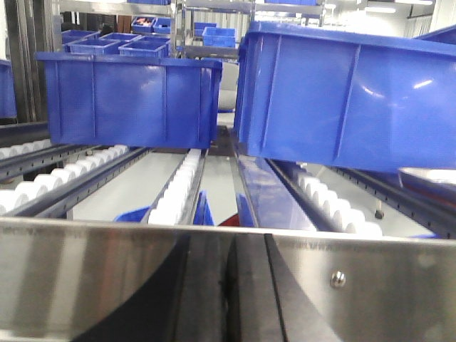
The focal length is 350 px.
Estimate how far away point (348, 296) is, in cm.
19.2
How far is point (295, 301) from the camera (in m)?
0.077
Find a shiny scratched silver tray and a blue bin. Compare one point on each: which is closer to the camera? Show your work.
Shiny scratched silver tray: at (387, 288), depth ≈ 19.4 cm
Blue bin: at (138, 101), depth ≈ 67.7 cm
Compare the depths: 19.4 < 67.7
Closer: shiny scratched silver tray
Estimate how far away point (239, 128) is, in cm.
55.2
